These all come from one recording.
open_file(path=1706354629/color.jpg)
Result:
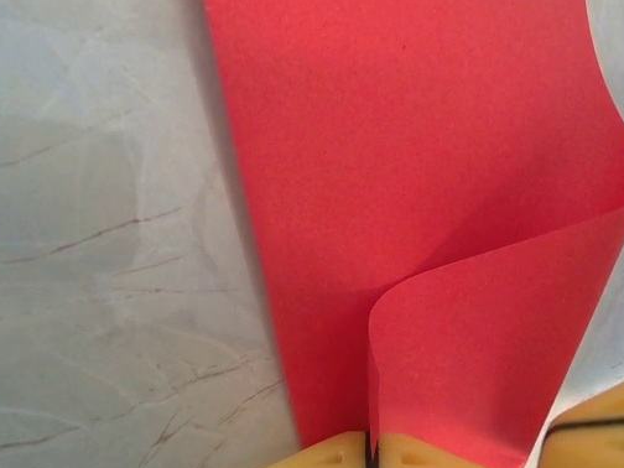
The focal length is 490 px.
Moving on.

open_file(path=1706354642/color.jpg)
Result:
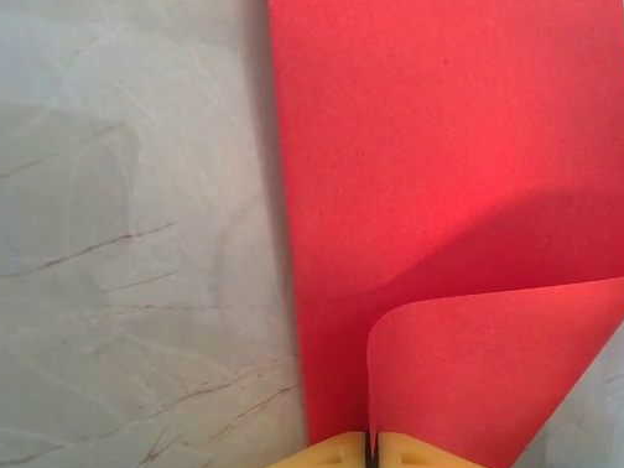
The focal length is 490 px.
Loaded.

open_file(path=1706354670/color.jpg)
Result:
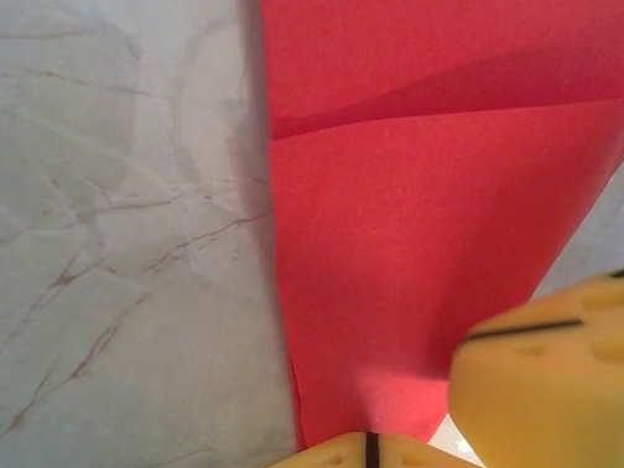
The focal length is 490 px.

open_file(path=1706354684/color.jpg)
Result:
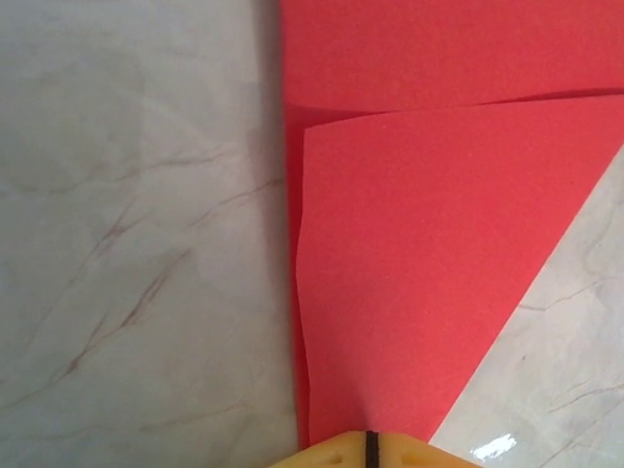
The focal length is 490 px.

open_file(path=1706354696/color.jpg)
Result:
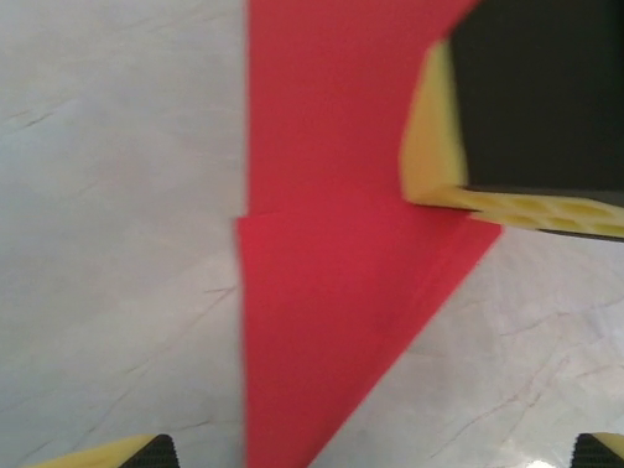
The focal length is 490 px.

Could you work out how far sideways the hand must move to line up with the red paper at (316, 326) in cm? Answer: left 1.8
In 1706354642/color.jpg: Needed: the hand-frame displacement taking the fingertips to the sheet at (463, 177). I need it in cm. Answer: right 1.8; up 4.7; forward 2.9
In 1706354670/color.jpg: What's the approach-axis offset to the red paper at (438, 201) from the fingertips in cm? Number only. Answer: 1.3
